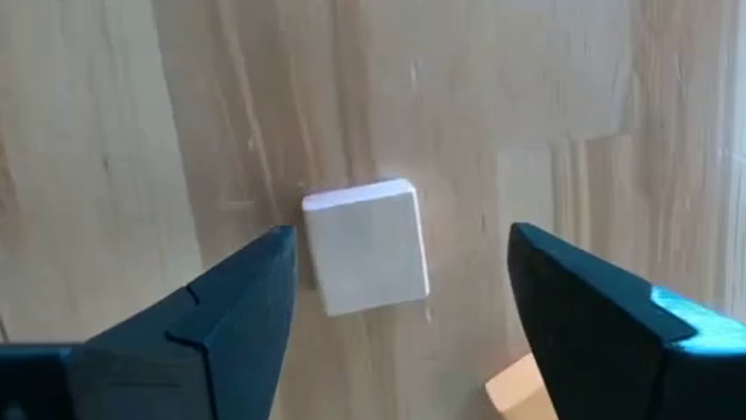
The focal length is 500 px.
Question: If rows were numbered upward starting from the bottom edge, which of the block at x=515, y=388 or the plain wood cube at x=360, y=218 would be in a higher-numbered row?
[A] the block
[B] the plain wood cube
Answer: [B] the plain wood cube

Question: To slide the plain wood cube at x=360, y=218 toward the block at x=515, y=388, which way should I push it, left or right, from the camera's view?
[A] right
[B] left
Answer: [A] right

Question: If pixel rows were numbered from the bottom of the photo upward, which of the block at x=515, y=388 or the plain wood cube at x=360, y=218 would sit on a lower-numbered row?
[A] the plain wood cube
[B] the block
Answer: [B] the block

Question: After the plain wood cube at x=360, y=218 and the block at x=515, y=388 trade places, the plain wood cube at x=360, y=218 ends up on which side of where it started in the image, left or right?
[A] right
[B] left
Answer: [A] right

